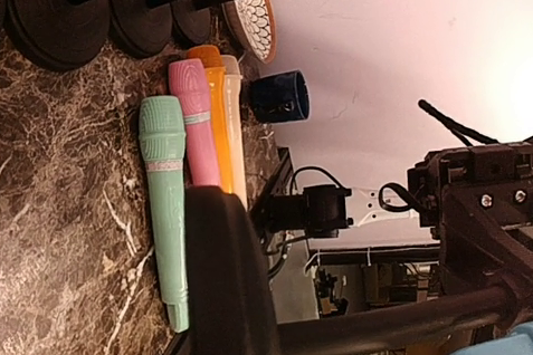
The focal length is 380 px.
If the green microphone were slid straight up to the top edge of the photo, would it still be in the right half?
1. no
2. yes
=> 1
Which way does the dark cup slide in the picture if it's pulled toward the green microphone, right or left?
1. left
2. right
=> 1
